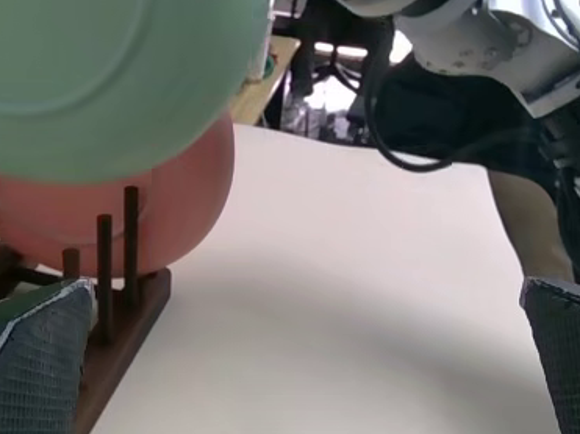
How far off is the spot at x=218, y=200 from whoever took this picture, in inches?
That's 13.7 in.

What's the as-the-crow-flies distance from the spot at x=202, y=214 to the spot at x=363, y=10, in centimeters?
Close to 13.8 cm.

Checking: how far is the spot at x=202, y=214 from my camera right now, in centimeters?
It's roughly 34.4 cm from the lens.

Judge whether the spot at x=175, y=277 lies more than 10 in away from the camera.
Yes.

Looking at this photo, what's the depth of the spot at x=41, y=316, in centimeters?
That's 7.9 cm.

